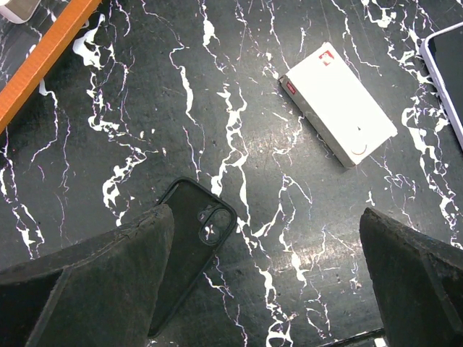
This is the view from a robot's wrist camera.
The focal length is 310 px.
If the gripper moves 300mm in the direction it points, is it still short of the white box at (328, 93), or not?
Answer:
no
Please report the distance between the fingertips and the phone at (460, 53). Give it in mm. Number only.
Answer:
310
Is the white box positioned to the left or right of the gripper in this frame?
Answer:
right
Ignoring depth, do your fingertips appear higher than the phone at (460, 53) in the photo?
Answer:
no
